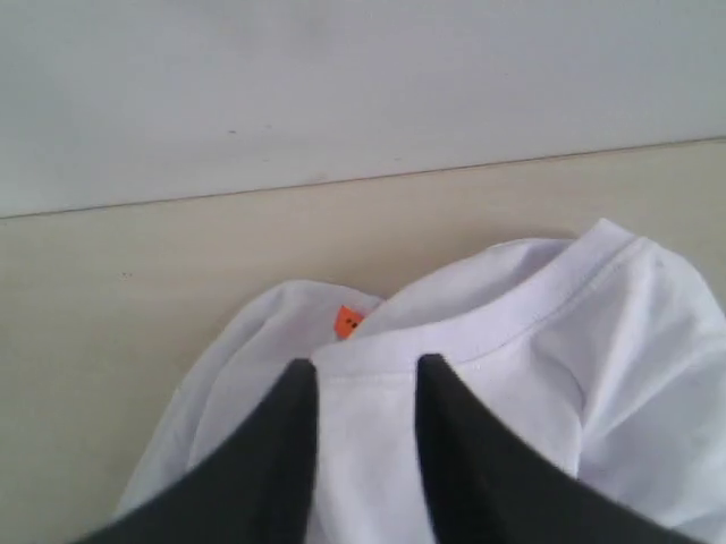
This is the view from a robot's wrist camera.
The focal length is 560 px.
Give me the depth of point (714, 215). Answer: Its depth is about 22.3 cm.
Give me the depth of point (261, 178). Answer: Its depth is about 32.4 cm.
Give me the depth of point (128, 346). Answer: Its depth is about 34.1 cm.
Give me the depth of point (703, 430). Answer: Its depth is about 20.1 cm.
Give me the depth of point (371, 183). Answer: Its depth is about 30.0 cm.
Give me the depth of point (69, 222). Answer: Its depth is about 40.8 cm.
